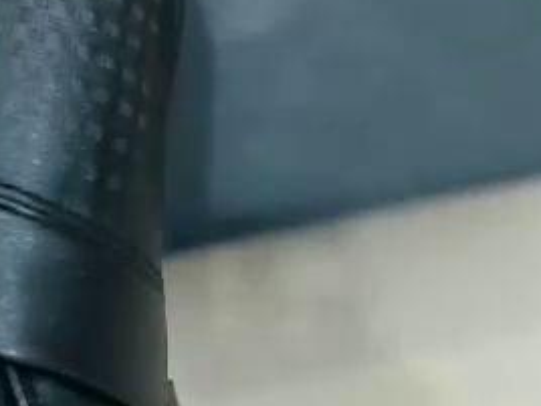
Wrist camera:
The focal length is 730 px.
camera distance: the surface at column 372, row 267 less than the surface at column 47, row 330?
no
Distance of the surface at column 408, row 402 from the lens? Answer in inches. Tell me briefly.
Estimated at 13.7 in.
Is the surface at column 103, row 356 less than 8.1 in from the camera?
yes
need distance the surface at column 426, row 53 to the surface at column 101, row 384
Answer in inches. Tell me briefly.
It comes to 9.3 in.
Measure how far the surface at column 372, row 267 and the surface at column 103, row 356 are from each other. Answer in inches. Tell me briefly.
About 10.6 in, straight-line.
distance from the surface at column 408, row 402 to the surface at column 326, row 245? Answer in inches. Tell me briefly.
Somewhere around 3.4 in.
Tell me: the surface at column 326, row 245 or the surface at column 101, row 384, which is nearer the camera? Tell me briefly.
The surface at column 101, row 384 is nearer the lens.
